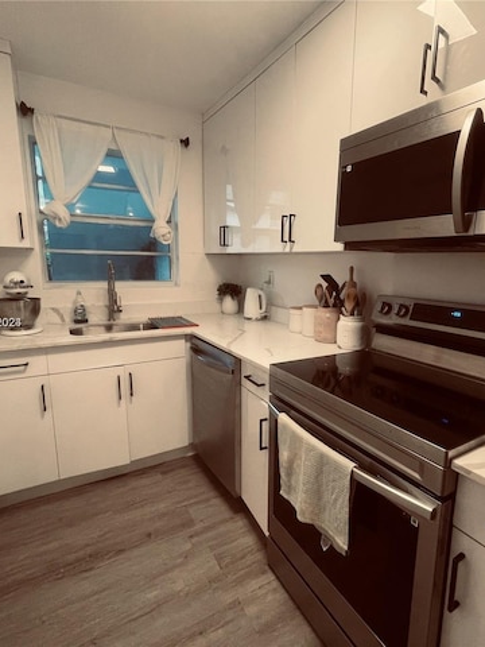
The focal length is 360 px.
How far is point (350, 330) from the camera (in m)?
1.70
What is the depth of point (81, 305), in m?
2.43
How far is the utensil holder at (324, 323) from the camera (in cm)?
185.4
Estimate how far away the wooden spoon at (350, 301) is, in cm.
171.9
